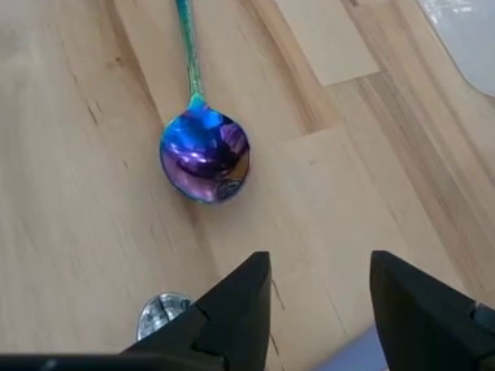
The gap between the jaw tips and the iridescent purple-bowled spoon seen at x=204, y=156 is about 98 mm.
